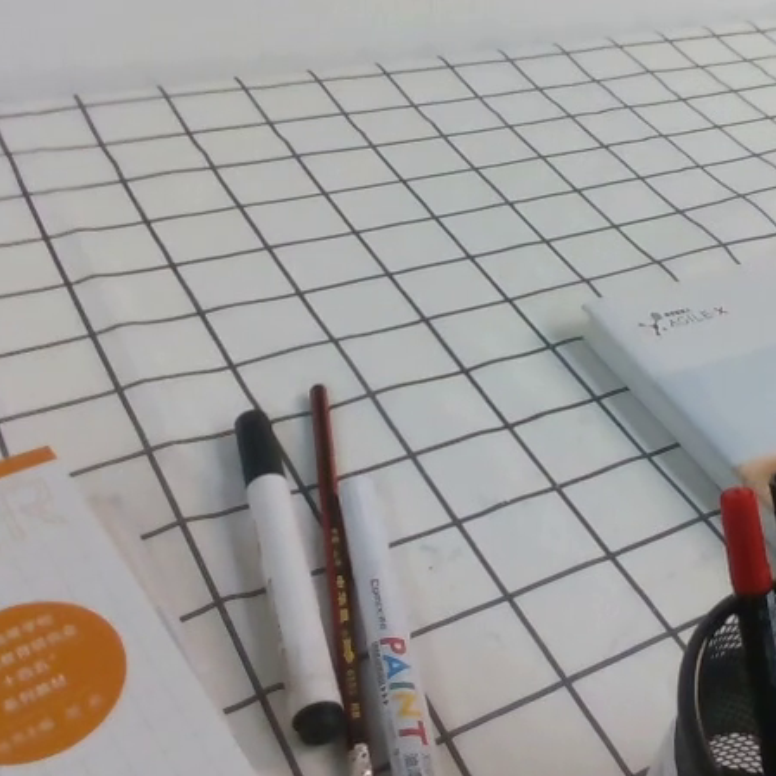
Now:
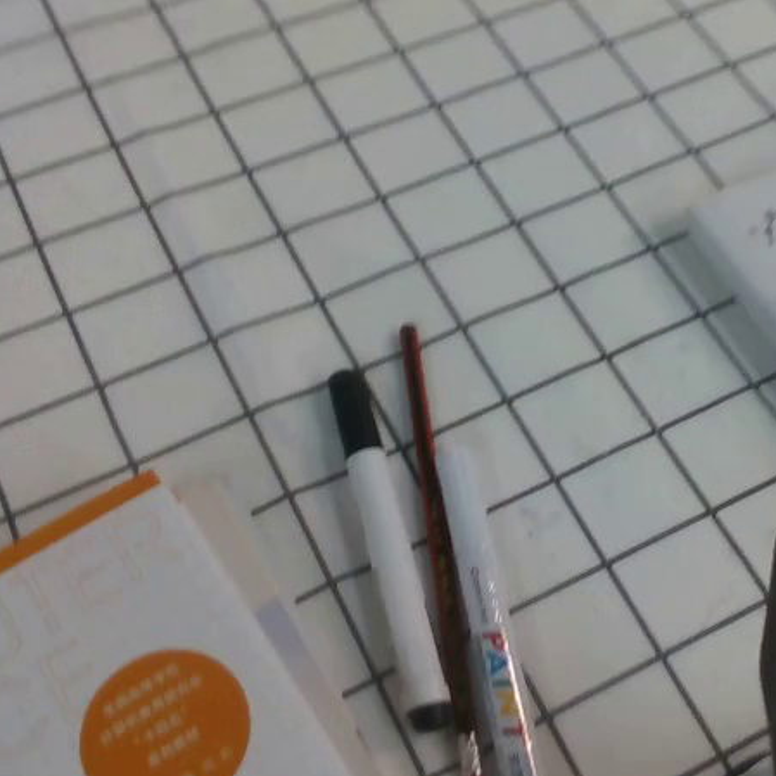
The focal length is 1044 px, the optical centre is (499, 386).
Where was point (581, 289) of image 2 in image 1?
[485, 373]
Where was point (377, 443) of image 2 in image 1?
[280, 473]
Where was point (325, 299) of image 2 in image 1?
[238, 365]
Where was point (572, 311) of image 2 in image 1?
[477, 389]
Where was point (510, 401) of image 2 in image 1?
[415, 456]
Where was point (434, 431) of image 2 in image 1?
[339, 475]
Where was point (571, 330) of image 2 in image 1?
[475, 404]
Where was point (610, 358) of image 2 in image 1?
[512, 427]
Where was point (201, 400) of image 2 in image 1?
[100, 437]
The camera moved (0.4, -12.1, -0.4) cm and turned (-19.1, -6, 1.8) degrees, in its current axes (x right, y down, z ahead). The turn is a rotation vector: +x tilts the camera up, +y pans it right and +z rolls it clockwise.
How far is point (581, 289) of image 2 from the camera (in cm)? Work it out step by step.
Match in image 1: (485, 373)
Lens distortion: small
Without the rotation = (485, 373) rotated by (19.1, 6, -1.8) degrees = (592, 7)
Shift in y = 7 - 289 = -282 px
Pixels from centre = 7 - 386 = -379 px
Depth = (focal length * move down - pixels from centre * move ahead) / shift = (1044 * (-12.1) - (-379) * (-0.4)) / (-282) = (-12632.4 - 151.6) / (-282) = -12784 / (-282) = 45.3 cm
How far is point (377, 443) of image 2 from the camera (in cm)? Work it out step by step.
Match in image 1: (280, 473)
Lens distortion: small
Without the rotation = (280, 473) rotated by (19.1, 6, -1.8) degrees = (386, 126)
Shift in y = 126 - 443 = -317 px
Pixels from centre = 126 - 386 = -260 px
Depth = (focal length * move down - pixels from centre * move ahead) / shift = (1044 * (-12.1) - (-260) * (-0.4)) / (-317) = (-12632.4 - 104) / (-317) = -12736.4 / (-317) = 40.2 cm
